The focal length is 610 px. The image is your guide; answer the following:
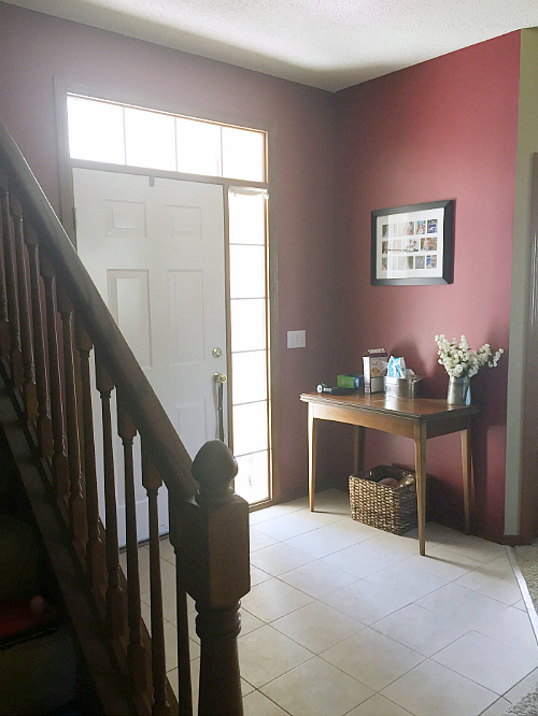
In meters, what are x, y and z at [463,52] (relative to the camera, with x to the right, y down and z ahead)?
(1.09, -1.72, 3.41)

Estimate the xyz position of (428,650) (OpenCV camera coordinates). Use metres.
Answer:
(0.64, 1.18, 2.44)

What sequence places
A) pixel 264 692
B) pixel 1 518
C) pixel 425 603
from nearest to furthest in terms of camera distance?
pixel 1 518 < pixel 264 692 < pixel 425 603

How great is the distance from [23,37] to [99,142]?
0.57 m

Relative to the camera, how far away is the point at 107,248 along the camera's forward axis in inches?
127

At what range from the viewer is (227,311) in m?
3.75

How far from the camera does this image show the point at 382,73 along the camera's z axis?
151 inches

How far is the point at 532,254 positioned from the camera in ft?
10.6

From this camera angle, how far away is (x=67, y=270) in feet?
4.93

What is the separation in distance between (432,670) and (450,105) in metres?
2.94

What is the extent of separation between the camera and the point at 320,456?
4.40 m

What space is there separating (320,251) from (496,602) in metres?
2.46

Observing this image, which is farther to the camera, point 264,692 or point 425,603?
point 425,603

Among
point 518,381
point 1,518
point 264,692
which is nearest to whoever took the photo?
point 1,518

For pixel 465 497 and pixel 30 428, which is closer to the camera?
pixel 30 428

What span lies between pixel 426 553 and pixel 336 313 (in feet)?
5.80

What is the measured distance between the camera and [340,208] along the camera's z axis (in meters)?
4.25

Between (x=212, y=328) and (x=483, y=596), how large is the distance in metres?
2.05

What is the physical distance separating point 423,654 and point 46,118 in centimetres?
295

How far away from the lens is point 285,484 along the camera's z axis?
4184 millimetres

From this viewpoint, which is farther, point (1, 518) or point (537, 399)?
point (537, 399)

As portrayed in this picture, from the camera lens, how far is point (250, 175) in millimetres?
3848

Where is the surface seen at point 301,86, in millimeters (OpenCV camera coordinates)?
(216, -1790, 3994)
